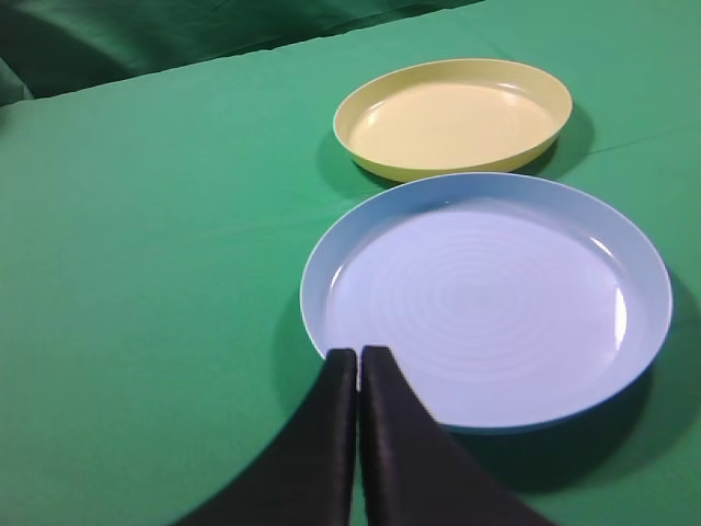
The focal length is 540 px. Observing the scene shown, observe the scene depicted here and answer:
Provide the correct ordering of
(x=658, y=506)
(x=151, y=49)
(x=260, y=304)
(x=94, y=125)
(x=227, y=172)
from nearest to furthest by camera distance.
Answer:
(x=658, y=506) → (x=260, y=304) → (x=227, y=172) → (x=94, y=125) → (x=151, y=49)

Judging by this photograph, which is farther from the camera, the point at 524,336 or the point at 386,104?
the point at 386,104

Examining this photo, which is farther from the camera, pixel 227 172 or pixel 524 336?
pixel 227 172

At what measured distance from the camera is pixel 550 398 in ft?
0.852

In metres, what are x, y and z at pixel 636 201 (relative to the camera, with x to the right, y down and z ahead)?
(0.195, -0.030, 0.369)

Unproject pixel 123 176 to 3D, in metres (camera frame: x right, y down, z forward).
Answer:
(-0.209, -0.063, 0.497)

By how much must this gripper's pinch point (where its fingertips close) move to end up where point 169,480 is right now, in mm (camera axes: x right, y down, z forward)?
(-90, 82, 141)

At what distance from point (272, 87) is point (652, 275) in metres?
0.450

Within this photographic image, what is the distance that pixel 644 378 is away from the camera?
0.268 m

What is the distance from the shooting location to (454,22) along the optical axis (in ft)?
2.192

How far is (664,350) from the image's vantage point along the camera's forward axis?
278mm

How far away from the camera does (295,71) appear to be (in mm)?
631

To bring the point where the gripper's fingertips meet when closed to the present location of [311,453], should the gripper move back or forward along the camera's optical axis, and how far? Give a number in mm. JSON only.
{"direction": "back", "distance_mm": 44}

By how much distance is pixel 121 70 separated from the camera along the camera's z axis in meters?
0.765

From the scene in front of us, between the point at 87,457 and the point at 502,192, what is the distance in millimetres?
292

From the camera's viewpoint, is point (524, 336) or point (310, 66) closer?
point (524, 336)

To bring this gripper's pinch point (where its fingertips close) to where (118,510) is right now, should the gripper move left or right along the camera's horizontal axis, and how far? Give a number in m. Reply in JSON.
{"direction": "left", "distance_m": 0.111}

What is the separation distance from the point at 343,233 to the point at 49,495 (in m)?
0.211

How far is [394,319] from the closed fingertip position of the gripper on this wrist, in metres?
0.193

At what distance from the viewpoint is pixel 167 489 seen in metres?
0.258

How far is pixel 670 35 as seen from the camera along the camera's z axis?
54.9 cm

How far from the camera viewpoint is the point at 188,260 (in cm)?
39.0

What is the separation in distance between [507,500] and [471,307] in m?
0.252

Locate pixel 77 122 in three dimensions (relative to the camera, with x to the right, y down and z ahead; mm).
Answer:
(-304, -137, 605)

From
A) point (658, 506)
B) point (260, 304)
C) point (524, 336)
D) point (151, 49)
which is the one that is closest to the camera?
point (658, 506)

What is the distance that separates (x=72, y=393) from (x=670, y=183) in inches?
16.07

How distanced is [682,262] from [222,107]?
17.78 inches
